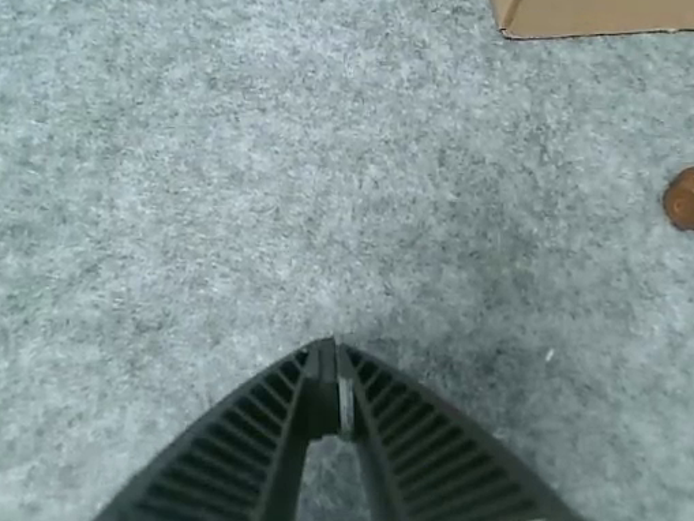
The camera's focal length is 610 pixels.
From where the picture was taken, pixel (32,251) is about 0.17 m away.
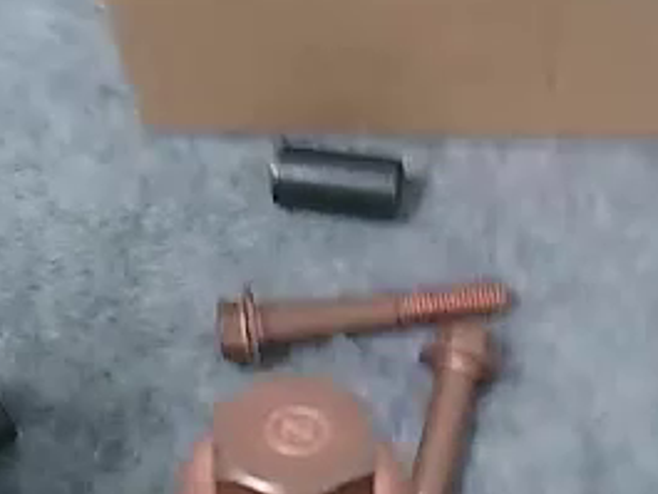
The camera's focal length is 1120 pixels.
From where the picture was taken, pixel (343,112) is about 0.32 m away.
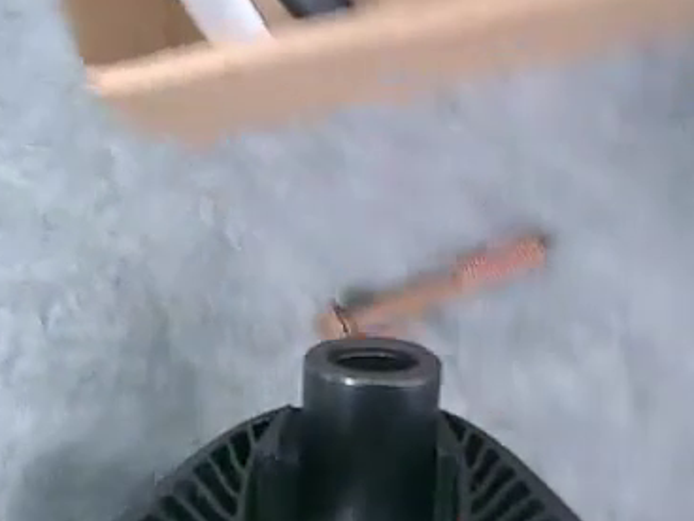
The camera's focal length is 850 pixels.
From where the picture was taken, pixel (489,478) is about 0.11 m away.
